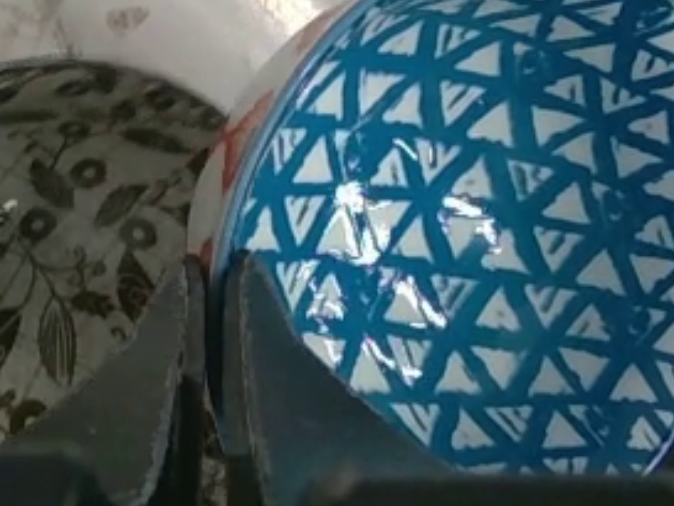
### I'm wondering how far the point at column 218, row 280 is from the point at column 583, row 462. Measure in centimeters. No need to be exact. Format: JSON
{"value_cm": 10}

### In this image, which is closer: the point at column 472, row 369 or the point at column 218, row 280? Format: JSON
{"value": "point at column 218, row 280"}

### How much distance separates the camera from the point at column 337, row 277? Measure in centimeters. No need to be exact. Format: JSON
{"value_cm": 20}

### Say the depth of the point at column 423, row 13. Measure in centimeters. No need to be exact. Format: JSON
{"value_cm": 18}

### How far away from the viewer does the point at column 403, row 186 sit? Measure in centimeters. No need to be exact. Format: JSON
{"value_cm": 20}

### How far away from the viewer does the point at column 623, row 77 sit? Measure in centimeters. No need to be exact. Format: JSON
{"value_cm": 19}

